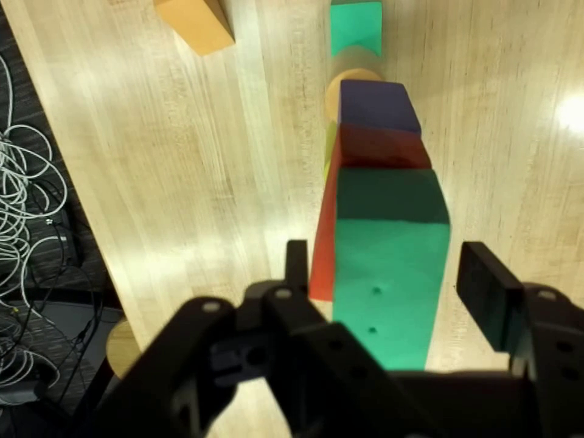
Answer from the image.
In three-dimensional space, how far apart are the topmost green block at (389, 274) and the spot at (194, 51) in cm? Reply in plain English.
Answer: About 33.1 centimetres apart.
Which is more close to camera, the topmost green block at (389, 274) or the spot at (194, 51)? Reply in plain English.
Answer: It's the topmost green block at (389, 274).
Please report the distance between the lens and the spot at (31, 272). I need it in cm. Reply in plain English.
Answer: Estimated at 176.0 centimetres.
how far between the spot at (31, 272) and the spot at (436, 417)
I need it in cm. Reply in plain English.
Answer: The distance is about 197.6 centimetres.
